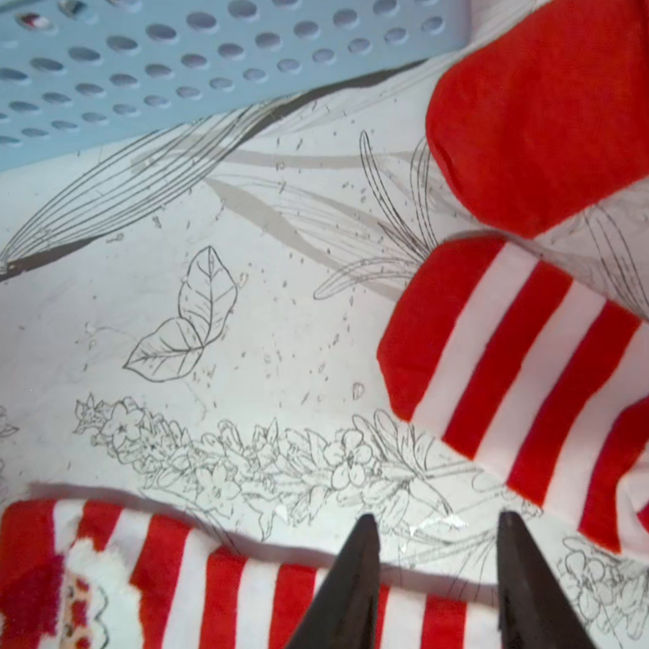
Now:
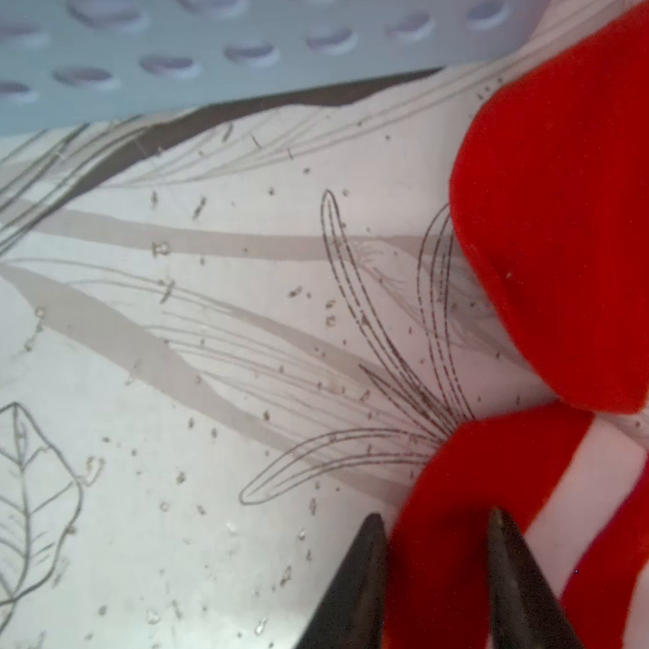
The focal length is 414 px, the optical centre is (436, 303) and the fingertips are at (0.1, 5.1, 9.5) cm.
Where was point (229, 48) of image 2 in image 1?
[314, 55]
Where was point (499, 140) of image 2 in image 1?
[452, 92]
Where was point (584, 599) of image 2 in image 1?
[502, 349]
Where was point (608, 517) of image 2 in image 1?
[517, 302]
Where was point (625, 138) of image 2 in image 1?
[524, 85]
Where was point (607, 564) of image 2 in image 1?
[516, 329]
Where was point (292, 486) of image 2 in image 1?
[340, 290]
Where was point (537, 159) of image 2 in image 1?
[472, 100]
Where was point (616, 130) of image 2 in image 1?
[519, 80]
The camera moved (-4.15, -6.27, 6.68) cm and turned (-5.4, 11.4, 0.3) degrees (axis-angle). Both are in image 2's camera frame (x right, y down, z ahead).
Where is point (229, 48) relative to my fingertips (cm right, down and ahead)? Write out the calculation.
Same point in image 1: (314, 55)
Lens distortion: small, but non-square pixels can throw off triangulation
Depth by eye ≈ 7.5 cm
Right of the camera ≈ -3.8 cm
Down from the camera ≈ -4.3 cm
From the fingertips = (right, down, depth) - fingertips = (-3.8, -4.3, 7.5) - (0.1, 5.1, 9.5) = (-3.9, -9.4, -2.0) cm
Between the fingers? no
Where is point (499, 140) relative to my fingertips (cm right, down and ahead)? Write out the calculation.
Same point in image 1: (452, 92)
Lens distortion: small
Corrected for the turn = (452, 92) rotated by (5.4, -11.4, -0.3) degrees = (366, 37)
Disparity in x = 366 - 499 = -133 px
Pixels from centre = 366 - 436 = -70 px
Depth = (focal length · move right - pixels from centre · move ahead) / disparity = (414 · (-4.15) - (-70) · 6.68) / (-133) = (-1718.1 - (-467.6)) / (-133) = -1250.5 / (-133) = 9.4 cm
Right of the camera ≈ 1.4 cm
Down from the camera ≈ -3.5 cm
From the fingertips = (right, down, depth) - fingertips = (1.4, -3.5, 9.4) - (0.1, 5.1, 9.5) = (1.3, -8.6, -0.1) cm
Between the fingers? no
